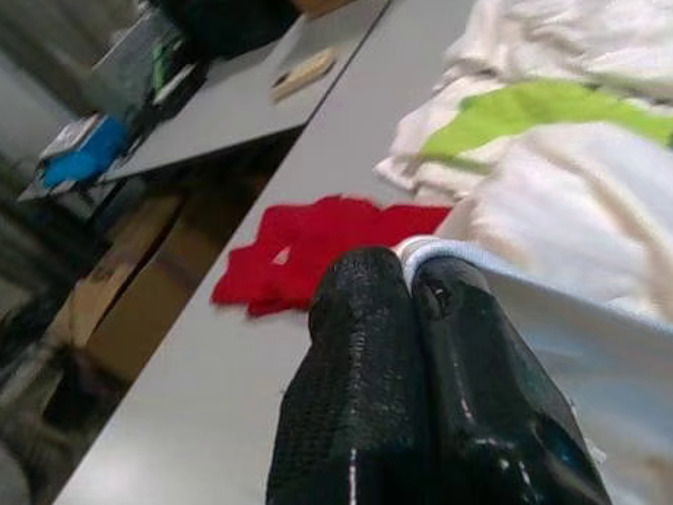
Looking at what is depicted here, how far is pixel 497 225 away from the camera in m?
0.237

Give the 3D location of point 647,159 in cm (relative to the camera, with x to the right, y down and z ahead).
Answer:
(13.4, -4.0, 24.9)

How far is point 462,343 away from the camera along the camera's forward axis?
0.067 m

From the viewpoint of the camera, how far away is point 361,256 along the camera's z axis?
3.53 inches

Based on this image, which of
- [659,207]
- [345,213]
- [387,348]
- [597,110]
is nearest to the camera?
[387,348]

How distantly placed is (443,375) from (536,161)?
0.234m

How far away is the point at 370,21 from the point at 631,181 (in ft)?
2.431

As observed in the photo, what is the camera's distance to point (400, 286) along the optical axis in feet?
0.273

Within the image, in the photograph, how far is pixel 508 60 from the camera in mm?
496

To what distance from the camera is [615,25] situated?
441 millimetres

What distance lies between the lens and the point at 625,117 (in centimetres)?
38.2

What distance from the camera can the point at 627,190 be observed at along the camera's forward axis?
0.239 metres

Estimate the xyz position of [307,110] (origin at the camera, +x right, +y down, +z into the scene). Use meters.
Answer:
(-0.043, -0.202, 0.838)

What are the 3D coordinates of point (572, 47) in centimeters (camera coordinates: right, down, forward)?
(18.2, -15.8, 44.5)

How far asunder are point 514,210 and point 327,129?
1.794 ft

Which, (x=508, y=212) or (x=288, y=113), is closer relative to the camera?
(x=508, y=212)

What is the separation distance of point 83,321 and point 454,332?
51.94 inches

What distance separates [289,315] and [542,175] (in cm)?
33.3

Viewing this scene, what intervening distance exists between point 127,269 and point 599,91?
3.790ft

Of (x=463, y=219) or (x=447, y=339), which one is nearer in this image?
(x=447, y=339)

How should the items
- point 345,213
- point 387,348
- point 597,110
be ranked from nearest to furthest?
point 387,348 < point 597,110 < point 345,213

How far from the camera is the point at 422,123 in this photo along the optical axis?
0.551 m

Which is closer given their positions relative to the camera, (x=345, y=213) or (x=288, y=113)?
(x=345, y=213)
